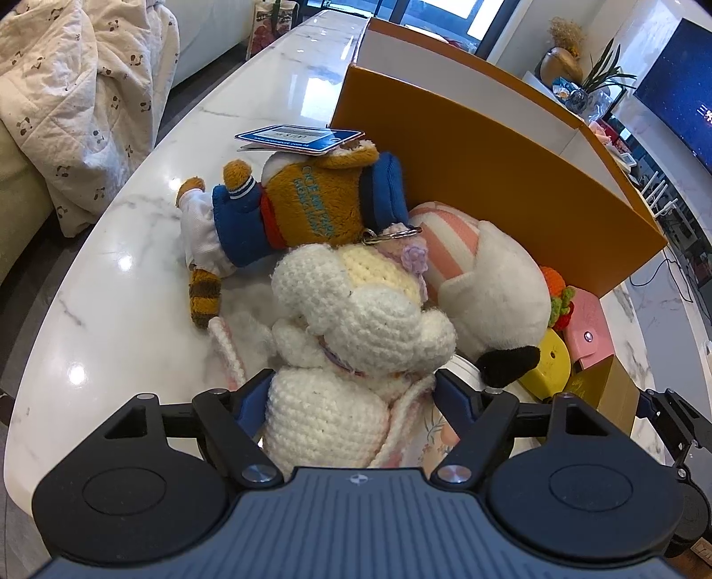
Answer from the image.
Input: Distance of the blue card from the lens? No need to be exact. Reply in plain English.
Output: Its depth is about 153 millimeters.
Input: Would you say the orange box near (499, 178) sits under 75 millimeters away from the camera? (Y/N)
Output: N
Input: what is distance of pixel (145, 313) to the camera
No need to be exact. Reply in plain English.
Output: About 164 millimeters from the camera.
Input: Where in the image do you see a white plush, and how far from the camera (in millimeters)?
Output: (490, 285), 165 millimeters
